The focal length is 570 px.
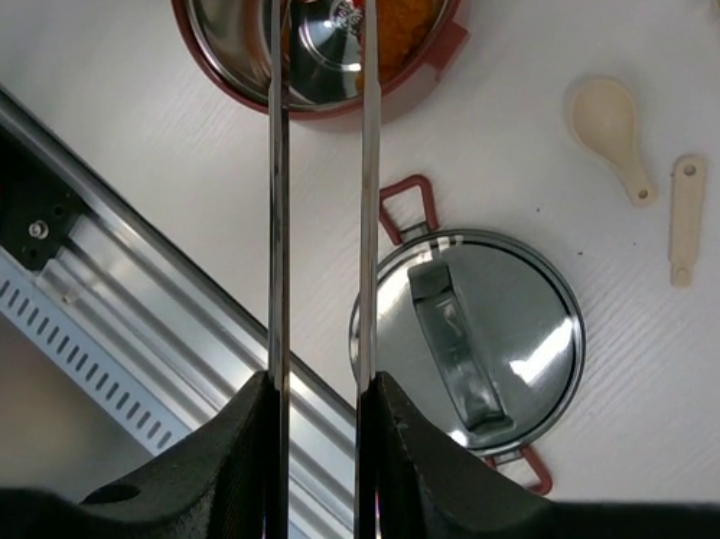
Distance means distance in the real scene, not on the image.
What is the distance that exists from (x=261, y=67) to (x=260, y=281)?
0.454ft

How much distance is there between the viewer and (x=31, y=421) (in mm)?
444

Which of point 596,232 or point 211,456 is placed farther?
point 596,232

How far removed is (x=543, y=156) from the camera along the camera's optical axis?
1.112 ft

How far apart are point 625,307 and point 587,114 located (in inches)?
4.49

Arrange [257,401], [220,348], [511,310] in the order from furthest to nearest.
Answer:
[220,348] > [511,310] > [257,401]

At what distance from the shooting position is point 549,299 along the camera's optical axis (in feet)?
1.104

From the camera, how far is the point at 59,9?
1.293 ft

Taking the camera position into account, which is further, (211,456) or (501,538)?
(211,456)

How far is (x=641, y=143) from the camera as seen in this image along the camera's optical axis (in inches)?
12.88

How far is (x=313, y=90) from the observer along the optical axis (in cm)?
35.4

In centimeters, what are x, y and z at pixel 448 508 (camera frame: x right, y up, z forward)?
(1.0, -2.6, 6.1)

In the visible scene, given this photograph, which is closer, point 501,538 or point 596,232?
point 501,538

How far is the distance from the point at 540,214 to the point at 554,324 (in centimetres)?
6.7

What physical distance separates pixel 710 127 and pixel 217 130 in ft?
0.964

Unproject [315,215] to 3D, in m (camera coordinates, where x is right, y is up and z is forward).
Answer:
(-0.029, 0.035, 0.372)

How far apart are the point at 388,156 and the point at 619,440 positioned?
22.6cm

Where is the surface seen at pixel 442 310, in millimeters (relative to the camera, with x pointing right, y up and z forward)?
(46, -23, 319)

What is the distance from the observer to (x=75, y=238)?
41.1 centimetres

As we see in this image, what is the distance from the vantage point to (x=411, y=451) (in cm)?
8.9

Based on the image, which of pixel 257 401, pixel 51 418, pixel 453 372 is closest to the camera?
pixel 257 401

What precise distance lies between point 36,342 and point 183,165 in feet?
0.621

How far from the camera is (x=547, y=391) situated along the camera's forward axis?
1.121 ft
